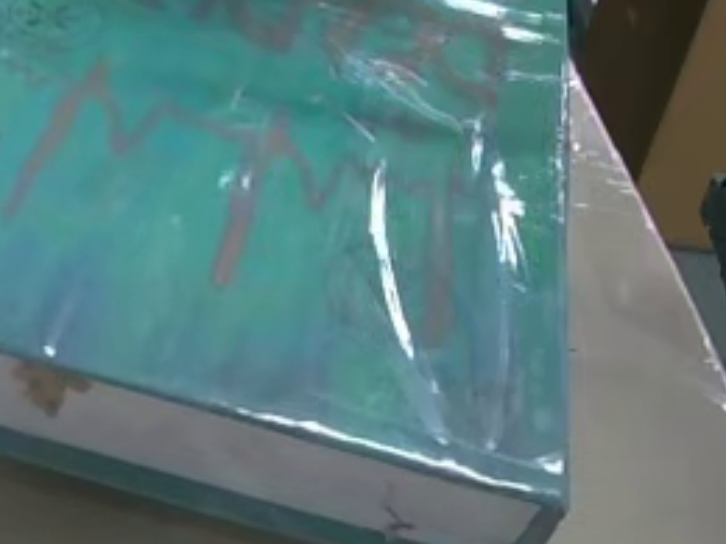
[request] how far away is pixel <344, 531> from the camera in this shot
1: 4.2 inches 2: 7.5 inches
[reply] 2: 7.5 inches
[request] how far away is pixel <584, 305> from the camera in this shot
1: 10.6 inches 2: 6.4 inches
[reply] 1: 10.6 inches
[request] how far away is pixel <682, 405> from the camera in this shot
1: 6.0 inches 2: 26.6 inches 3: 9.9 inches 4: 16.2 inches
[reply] 3: 9.9 inches
